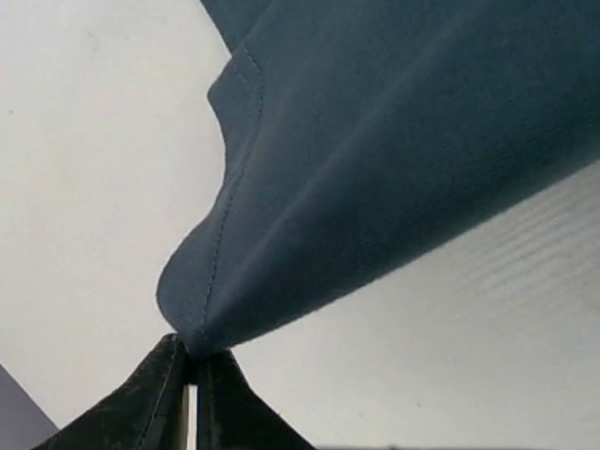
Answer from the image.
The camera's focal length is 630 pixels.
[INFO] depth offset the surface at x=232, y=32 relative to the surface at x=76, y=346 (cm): -9.5
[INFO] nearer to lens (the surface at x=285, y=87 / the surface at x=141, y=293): surface at x=285, y=87
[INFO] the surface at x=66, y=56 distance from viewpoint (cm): 23.8
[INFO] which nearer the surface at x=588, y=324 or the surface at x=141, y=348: surface at x=588, y=324
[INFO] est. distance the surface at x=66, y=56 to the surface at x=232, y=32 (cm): 7.4
